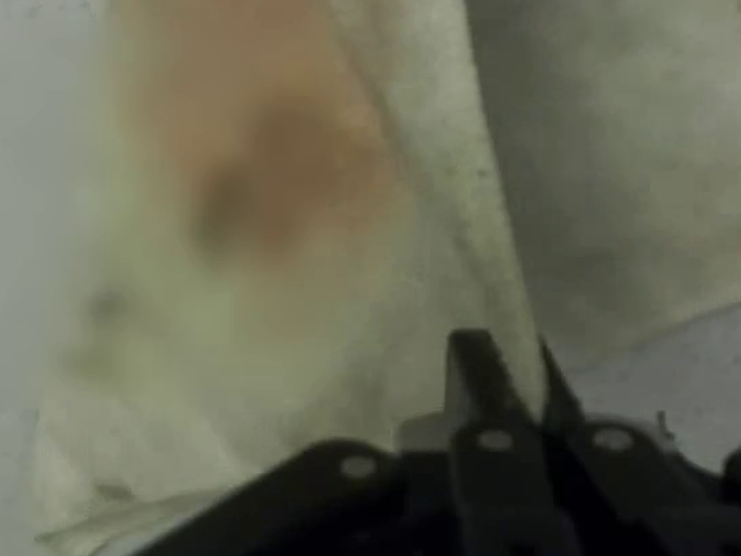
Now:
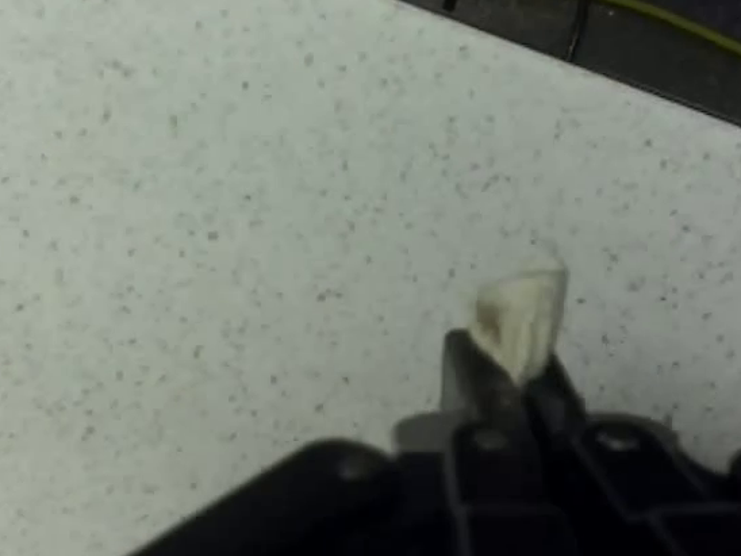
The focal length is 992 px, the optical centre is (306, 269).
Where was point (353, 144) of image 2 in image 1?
out of view
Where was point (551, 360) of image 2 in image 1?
on the gripper
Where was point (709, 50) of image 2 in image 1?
out of view
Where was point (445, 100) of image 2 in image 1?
out of view
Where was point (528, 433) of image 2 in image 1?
on the gripper
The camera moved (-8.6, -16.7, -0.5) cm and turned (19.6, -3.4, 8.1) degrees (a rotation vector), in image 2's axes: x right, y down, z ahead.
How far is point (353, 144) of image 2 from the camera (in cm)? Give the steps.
Match in image 1: out of view, so can't triangulate
Estimated depth ≈ 24.5 cm
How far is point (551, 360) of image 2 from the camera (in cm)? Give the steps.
Match in image 1: it moves with the camera, so can't triangulate
Estimated depth ≈ 15.4 cm
